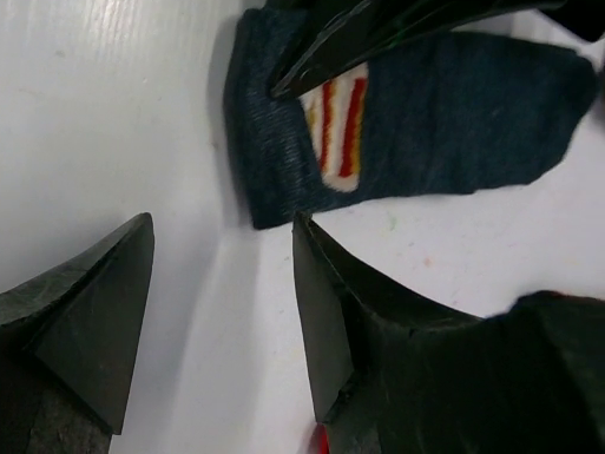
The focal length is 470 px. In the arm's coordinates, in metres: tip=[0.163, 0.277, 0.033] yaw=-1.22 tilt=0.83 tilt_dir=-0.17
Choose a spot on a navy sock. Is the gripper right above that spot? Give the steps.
Navy sock: at (440, 130)
Where the gripper would land: (190, 207)
Gap right in the image ≈ 0.117 m
Gap up in the image ≈ 0.024 m
Image right, in the arm's axes = (cos(yaw), sin(yaw)) = (cos(-1.22), sin(-1.22)) = (0.344, -0.939)
Image up, in the arm's axes = (-sin(yaw), cos(yaw)) = (0.939, 0.344)
Move = gap right × image right + gap up × image up = 0.117 × (0.344, -0.939) + 0.024 × (0.939, 0.344) = (0.063, -0.102) m
Target = tip + move = (0.163, 0.277) + (0.063, -0.102) = (0.226, 0.175) m
Distance to move = √(0.063² + (-0.102)²) = 0.120 m
Lined up (within 0.02 m)? 0.120 ≥ 0.02, so no
